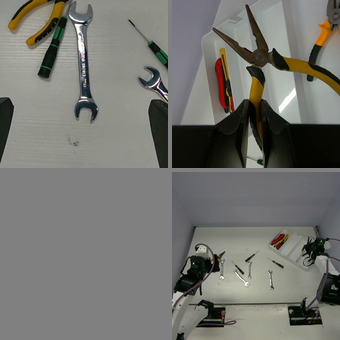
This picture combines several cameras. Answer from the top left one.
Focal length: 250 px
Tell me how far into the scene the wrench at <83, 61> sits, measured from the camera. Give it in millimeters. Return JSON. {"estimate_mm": 373}
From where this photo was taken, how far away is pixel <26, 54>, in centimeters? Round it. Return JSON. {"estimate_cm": 37}
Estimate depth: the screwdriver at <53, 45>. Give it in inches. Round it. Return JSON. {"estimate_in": 14}
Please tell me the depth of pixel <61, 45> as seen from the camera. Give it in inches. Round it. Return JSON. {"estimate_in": 15}
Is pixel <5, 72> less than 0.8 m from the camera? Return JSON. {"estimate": true}
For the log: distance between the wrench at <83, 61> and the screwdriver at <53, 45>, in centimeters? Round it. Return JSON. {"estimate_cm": 5}
